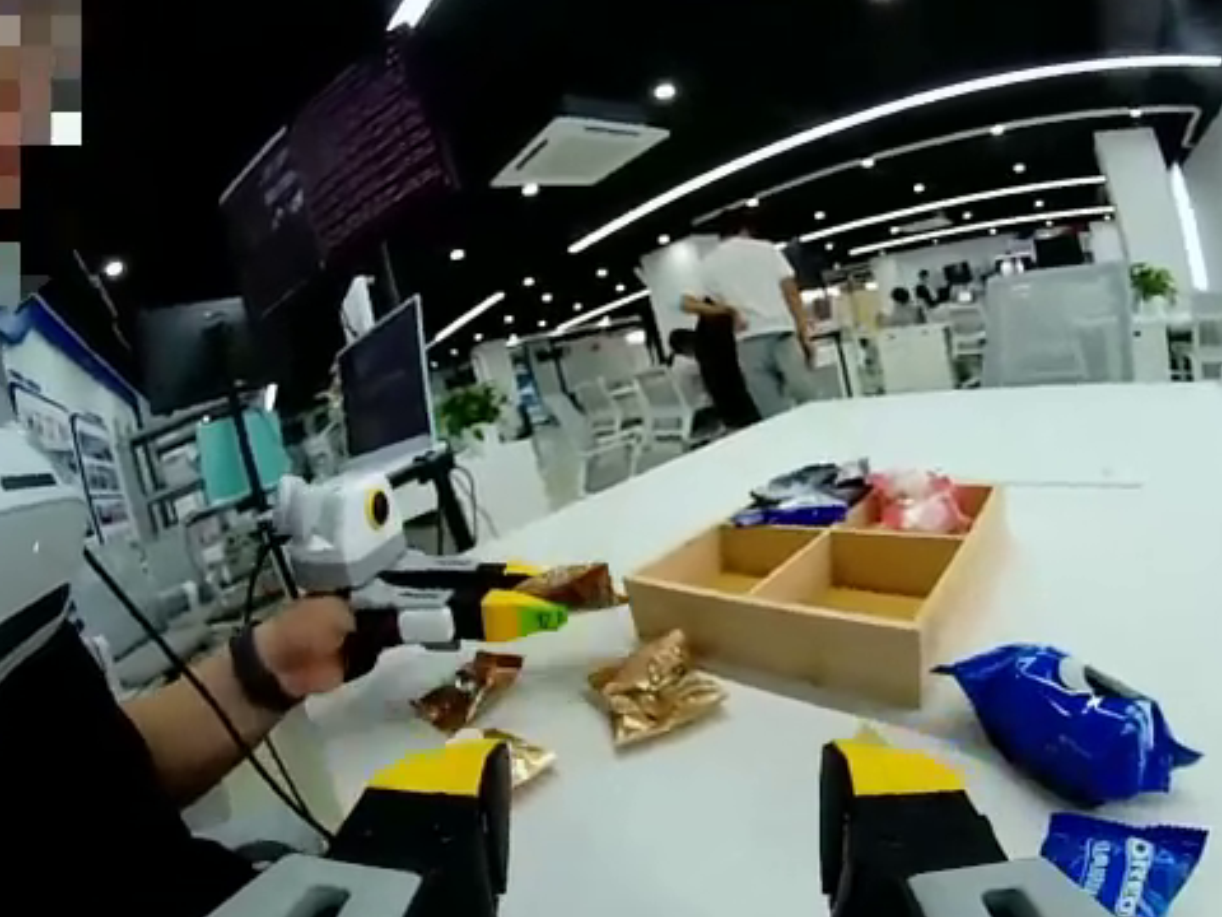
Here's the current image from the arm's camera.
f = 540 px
depth from camera for the monitor seen at (383, 380)
(1) 162 cm
(2) 82 cm
2

Estimate the brown packet seen at (650, 691)'s real width, not how big it looks in the image.
(1) 39 cm
(2) 10 cm
(3) 5 cm
(4) 20 cm
3

From the camera, how far is the blue packet seen at (1085, 734)?
(1) 7 cm
(2) 13 cm
(3) 3 cm
2

